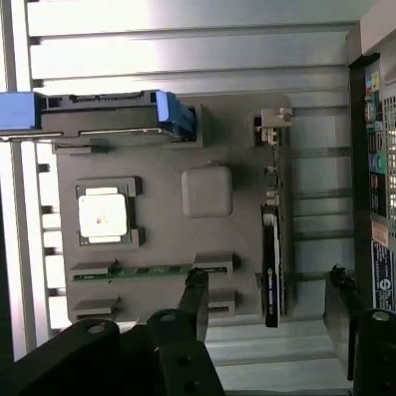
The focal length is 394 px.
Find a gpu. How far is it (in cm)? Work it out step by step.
Pixel: (272, 255)
Endpoints: (270, 204), (271, 326)
Apparent size = sqrt((271 - 270)**2 + (326 - 204)**2) = 122 px
True size ~ 9.4 cm
Distance from the camera = focal length * true size / apparent size = 394 * 9.4 / 122 = 30.4 cm
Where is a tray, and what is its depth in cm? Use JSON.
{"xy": [231, 149], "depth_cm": 36.8}
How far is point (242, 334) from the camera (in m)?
0.380
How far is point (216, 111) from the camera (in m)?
0.368
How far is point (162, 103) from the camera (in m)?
0.208
